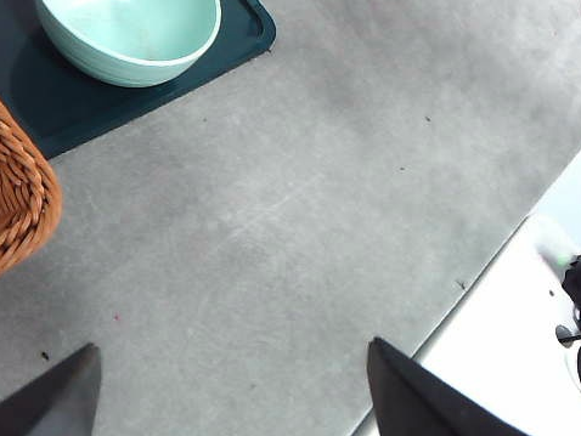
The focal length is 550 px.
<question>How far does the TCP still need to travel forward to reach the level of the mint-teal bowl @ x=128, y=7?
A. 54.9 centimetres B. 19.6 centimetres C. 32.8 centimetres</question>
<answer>C</answer>
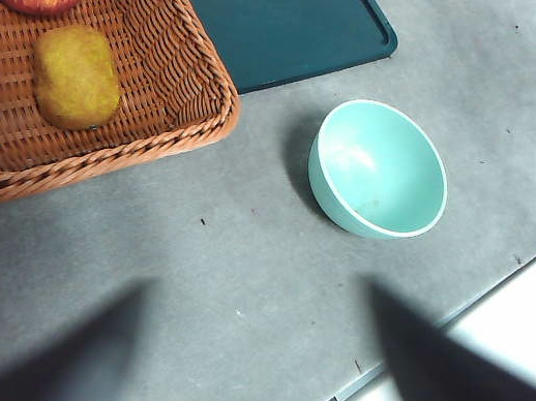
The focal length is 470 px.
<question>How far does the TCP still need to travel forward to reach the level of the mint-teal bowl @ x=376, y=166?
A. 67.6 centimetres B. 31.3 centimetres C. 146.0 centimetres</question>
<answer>B</answer>
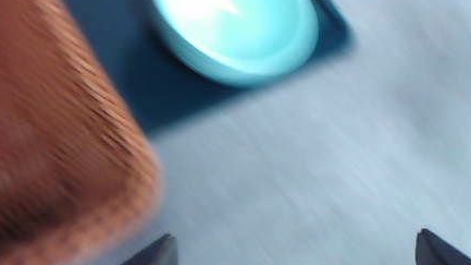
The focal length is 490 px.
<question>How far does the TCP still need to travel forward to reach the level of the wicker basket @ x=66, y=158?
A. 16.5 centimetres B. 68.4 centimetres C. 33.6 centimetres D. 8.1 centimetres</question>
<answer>A</answer>
